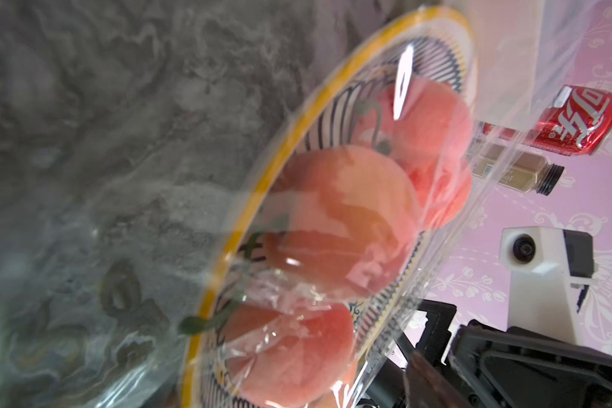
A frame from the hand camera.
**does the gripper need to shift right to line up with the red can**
yes

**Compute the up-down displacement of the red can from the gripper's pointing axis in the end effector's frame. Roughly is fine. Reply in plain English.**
Roughly 2 inches up.

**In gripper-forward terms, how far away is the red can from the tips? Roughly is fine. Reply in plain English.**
9 inches forward.

